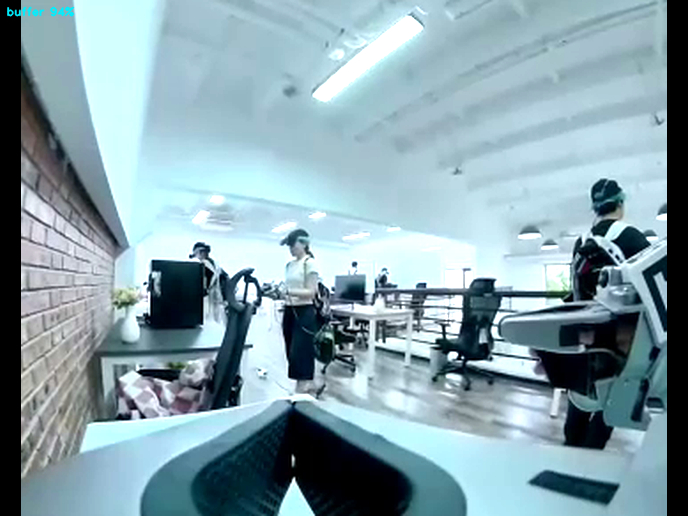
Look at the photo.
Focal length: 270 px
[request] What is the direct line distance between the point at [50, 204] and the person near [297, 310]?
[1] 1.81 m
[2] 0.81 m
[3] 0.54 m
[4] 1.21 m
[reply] 1
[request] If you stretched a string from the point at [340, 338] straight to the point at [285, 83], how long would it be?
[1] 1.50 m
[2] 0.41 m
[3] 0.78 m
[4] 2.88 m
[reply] 4
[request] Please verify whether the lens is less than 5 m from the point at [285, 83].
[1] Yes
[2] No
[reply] 1
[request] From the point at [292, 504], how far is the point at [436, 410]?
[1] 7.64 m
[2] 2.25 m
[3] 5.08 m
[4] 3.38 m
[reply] 2
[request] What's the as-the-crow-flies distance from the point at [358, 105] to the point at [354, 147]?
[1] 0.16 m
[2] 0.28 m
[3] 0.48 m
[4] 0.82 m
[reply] 4
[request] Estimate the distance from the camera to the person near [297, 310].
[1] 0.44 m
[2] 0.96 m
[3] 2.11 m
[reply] 3
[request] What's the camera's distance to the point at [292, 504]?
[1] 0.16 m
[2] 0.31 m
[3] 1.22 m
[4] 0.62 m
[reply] 2
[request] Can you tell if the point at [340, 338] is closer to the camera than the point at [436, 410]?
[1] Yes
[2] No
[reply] 2
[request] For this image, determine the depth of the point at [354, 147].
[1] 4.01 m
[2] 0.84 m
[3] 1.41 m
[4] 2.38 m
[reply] 1
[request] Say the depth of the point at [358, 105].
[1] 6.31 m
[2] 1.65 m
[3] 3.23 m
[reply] 3
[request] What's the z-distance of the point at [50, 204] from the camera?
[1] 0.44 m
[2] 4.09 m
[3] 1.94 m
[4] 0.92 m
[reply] 1
